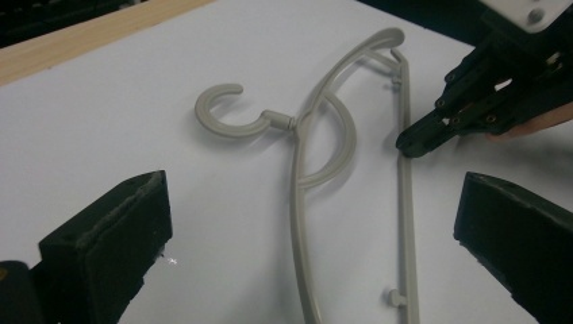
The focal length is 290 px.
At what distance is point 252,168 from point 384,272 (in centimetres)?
12.3

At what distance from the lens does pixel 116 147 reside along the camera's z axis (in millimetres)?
233

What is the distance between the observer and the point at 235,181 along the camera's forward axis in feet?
0.744

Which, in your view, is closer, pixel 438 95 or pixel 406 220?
pixel 406 220

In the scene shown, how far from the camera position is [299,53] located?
0.353 metres

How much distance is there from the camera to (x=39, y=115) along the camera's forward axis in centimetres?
24.3

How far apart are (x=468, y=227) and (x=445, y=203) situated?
6.78 inches

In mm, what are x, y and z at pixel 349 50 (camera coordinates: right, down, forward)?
(80, -142, 372)

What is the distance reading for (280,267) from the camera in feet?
0.620

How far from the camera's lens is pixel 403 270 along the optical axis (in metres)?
0.198

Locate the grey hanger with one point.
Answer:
[297, 203]

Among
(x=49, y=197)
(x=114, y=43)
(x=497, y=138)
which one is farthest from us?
(x=114, y=43)

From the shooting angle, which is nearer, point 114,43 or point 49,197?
point 49,197

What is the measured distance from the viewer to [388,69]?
0.354 meters

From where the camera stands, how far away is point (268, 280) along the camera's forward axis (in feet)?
0.603

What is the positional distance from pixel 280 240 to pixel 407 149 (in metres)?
0.133

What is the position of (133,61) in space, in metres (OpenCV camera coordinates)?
(-0.159, -0.105, 0.303)

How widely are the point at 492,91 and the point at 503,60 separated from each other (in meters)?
0.024
